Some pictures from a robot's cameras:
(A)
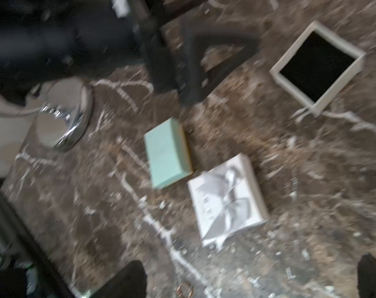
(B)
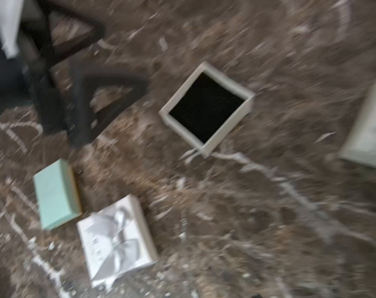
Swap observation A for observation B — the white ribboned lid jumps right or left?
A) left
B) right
A

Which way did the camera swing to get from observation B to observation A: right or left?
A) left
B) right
A

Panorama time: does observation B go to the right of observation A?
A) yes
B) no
A

